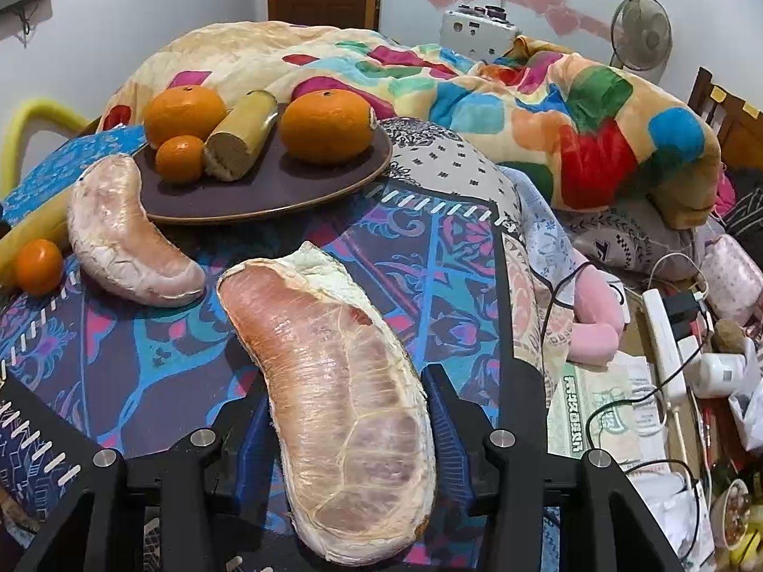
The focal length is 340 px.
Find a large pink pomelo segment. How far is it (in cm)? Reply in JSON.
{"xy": [336, 405], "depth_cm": 9.0}
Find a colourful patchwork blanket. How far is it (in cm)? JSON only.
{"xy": [524, 89], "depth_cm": 60.5}
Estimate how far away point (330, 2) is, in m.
1.86
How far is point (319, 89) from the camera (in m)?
0.40
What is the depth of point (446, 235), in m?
0.18
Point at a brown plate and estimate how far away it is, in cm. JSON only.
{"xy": [269, 189], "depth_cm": 20.1}
